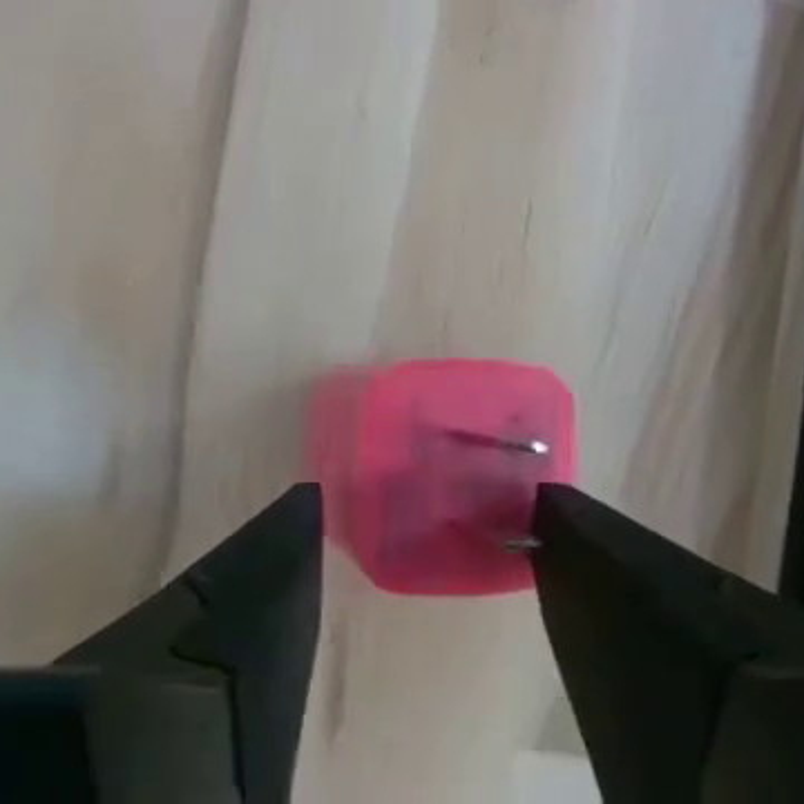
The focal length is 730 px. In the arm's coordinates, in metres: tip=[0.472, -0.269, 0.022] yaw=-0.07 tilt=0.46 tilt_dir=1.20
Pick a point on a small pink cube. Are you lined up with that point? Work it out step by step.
Small pink cube: at (443, 474)
Going straight down, the gripper lands at: (443, 520)
Error right in the picture ≈ -0.001 m
Error up in the picture ≈ 0.007 m
Picture right, in the arm's axes = (cos(yaw), sin(yaw)) = (cos(-0.07), sin(-0.07)) = (0.998, -0.070)
Picture up, in the arm's axes = (-sin(yaw), cos(yaw)) = (0.070, 0.998)
Move = error right × picture right + error up × picture up = -0.001 × (0.998, -0.070) + 0.007 × (0.070, 0.998) = (-0.001, 0.007) m
New position = tip + move = (0.472, -0.269) + (-0.001, 0.007) = (0.471, -0.262) m
Length of the move = √((-0.001)² + 0.007²) = 0.007 m
Lined up (within 0.02 m)? 0.007 < 0.02, so yes
